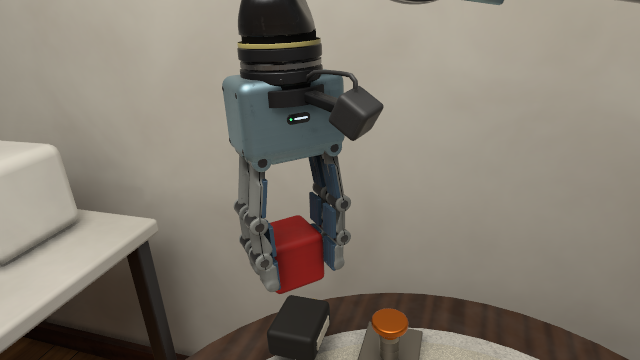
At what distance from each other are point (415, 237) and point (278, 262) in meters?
0.791

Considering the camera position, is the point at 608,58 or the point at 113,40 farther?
the point at 113,40

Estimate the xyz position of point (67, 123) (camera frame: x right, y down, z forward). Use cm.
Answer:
(-79.8, -17.9, 132.8)

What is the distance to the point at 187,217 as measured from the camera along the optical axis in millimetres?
1327

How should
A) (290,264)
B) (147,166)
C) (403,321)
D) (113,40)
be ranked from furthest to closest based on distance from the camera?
1. (147,166)
2. (113,40)
3. (403,321)
4. (290,264)

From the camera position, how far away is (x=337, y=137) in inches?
13.27

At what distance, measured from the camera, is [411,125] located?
0.992m

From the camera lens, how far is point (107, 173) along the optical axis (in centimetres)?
135.9

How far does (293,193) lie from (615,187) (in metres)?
0.759

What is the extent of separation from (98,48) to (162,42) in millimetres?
218

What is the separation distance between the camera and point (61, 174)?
3.634 ft

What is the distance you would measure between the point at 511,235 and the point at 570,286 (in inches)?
7.58

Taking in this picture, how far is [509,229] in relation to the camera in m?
1.018

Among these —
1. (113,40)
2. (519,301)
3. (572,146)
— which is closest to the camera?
(572,146)

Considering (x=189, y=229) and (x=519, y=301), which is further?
(x=189, y=229)

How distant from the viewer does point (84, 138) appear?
1.331 meters

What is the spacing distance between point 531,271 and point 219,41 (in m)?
0.969

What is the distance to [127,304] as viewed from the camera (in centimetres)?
159.6

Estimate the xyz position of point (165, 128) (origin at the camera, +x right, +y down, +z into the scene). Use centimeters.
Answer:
(-44.8, -14.9, 121.7)

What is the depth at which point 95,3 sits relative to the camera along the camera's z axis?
1.127 metres

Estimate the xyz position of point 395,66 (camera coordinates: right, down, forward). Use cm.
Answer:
(17.1, -25.7, 95.1)

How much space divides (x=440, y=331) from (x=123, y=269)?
1.229 metres
